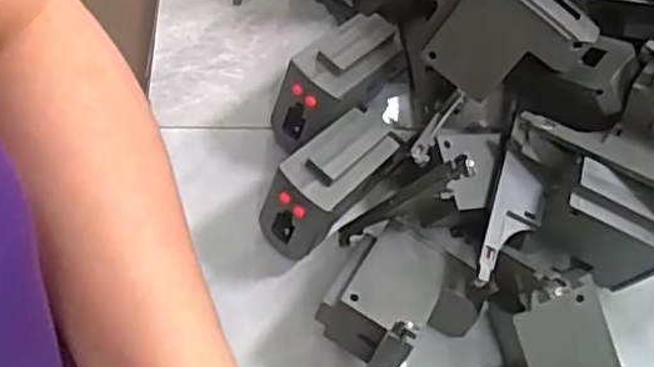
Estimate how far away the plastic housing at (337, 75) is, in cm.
49.7
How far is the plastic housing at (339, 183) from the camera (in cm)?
47.1
